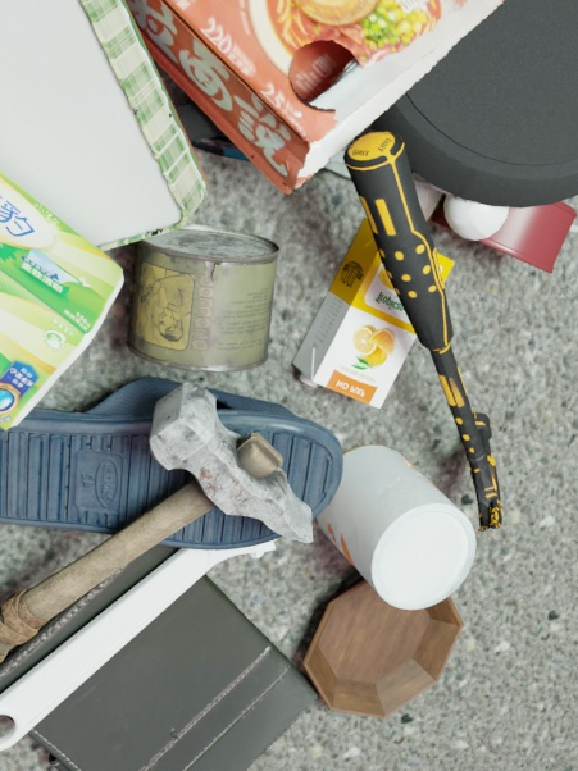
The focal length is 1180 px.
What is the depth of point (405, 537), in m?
0.798
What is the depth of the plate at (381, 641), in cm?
91.4
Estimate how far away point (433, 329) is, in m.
0.748
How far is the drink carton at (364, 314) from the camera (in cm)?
82.1
